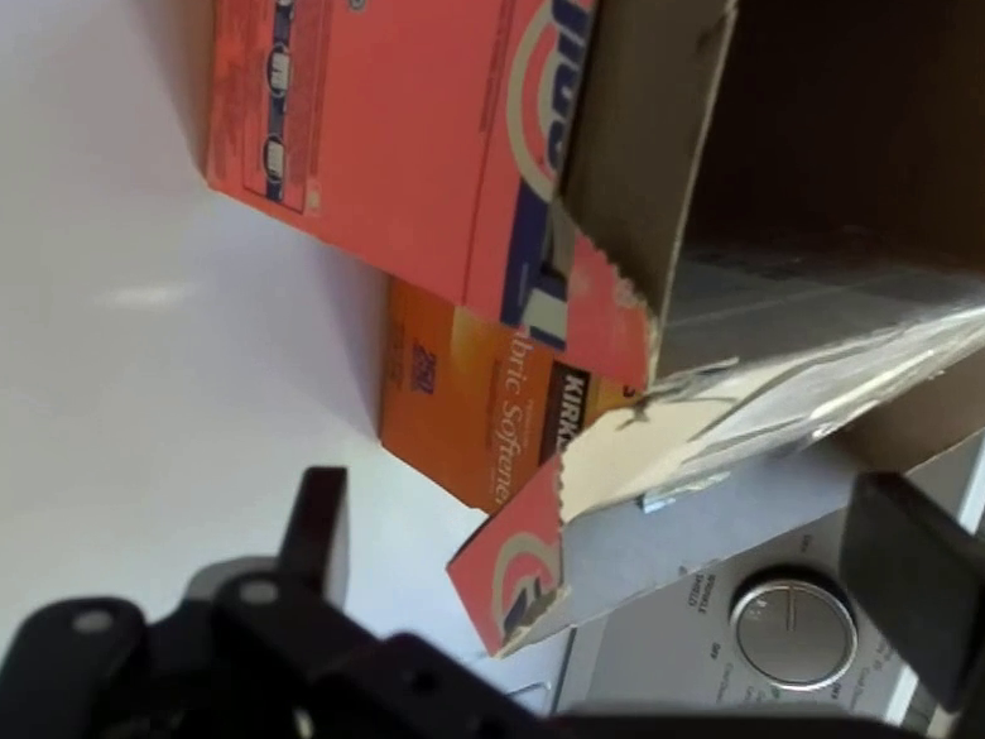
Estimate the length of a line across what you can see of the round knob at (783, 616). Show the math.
Physical size: about 7.3 cm
Edges: (747, 581), (842, 675)
Apparent size = sqrt((842 - 747)^2 + (675 - 581)^2) = 134 px
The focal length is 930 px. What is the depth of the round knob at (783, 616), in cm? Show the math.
Depth = focal length * physical size / apparent size = 930 * 7.3 / 134 = 50.7 cm
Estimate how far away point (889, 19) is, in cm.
33.2
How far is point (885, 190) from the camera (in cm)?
34.1
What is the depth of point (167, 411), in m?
0.37
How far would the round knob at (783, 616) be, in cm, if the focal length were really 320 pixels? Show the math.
Depth = focal length * physical size / apparent size = 320 * 7.3 / 134 = 17.4 cm
